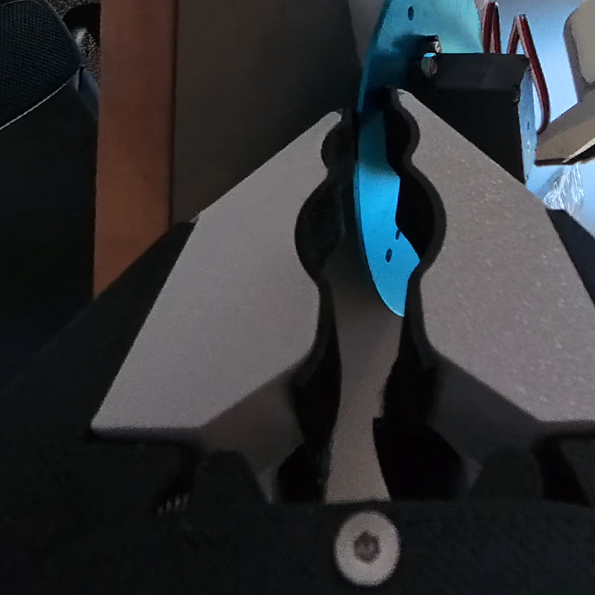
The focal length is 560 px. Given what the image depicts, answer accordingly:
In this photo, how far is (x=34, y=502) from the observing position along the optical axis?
6.9cm

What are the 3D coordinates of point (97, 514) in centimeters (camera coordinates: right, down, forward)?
(-1.9, 2.0, 6.7)

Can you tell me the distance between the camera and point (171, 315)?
84 mm

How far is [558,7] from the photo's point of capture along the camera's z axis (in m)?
0.277

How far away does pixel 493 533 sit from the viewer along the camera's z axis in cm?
5.6

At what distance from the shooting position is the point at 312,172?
10.4 centimetres

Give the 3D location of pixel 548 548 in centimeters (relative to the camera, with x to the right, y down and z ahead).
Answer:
(2.3, 2.1, 5.5)

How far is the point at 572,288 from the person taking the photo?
0.259ft

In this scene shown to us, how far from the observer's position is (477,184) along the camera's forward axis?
9.7 cm

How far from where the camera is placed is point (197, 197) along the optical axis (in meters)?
0.131

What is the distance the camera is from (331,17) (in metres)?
0.147
